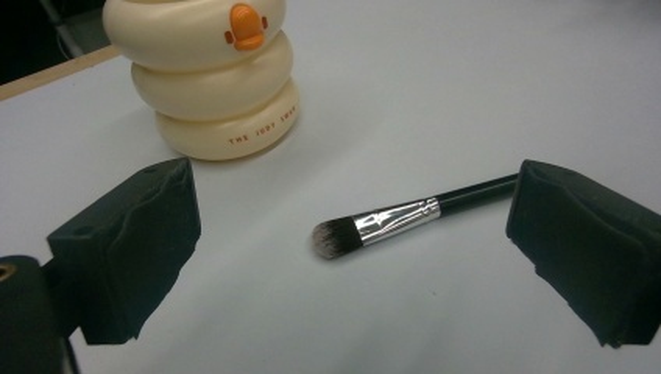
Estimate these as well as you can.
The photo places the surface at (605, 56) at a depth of 30.6 cm.
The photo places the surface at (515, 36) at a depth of 34.8 cm.
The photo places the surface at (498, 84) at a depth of 28.1 cm.
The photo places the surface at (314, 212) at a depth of 19.4 cm.
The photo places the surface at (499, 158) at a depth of 21.7 cm.
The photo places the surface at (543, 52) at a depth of 31.8 cm.
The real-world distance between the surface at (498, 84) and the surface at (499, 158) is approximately 9.7 cm.
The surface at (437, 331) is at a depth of 14.3 cm.
